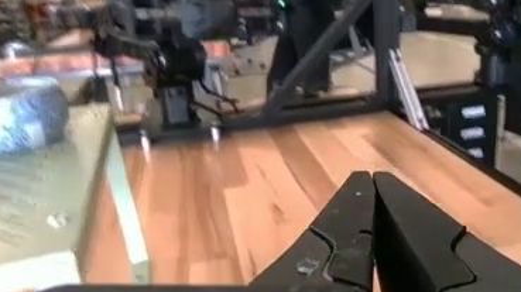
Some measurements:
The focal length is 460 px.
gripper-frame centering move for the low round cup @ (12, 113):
0.200 m left, then 0.032 m down
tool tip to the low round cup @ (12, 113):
0.257 m
